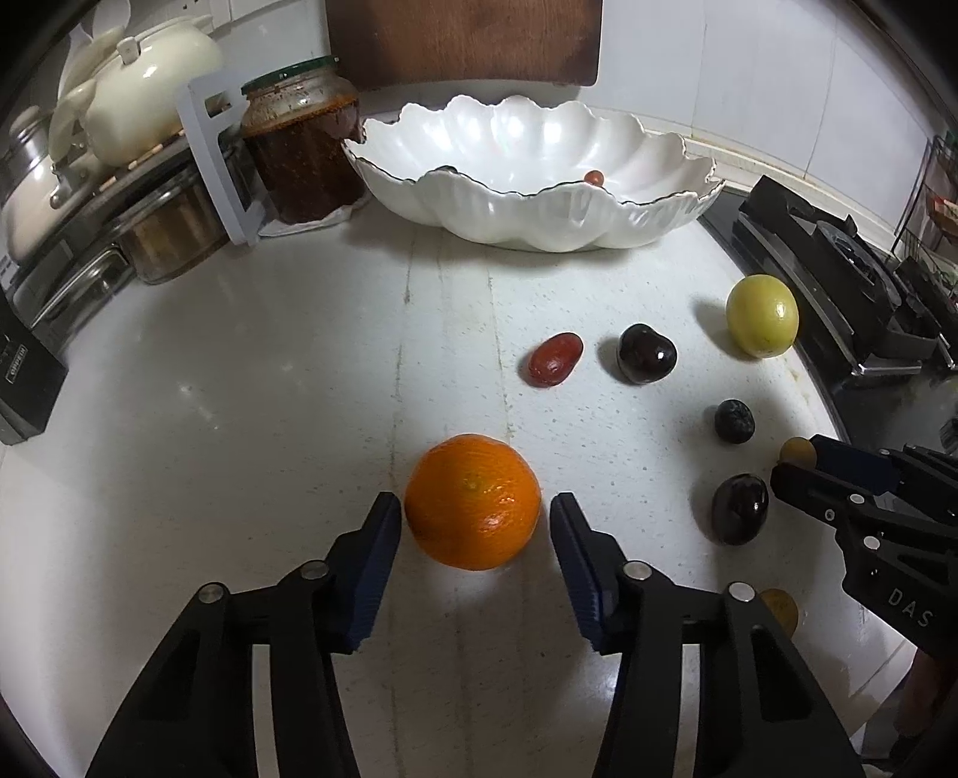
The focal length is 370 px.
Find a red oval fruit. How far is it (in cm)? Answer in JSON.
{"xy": [554, 360], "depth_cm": 15.8}
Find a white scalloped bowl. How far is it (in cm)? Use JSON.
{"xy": [490, 174], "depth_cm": 29.0}
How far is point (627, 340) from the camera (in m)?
0.157
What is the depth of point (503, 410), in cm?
16.1
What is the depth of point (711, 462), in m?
0.141
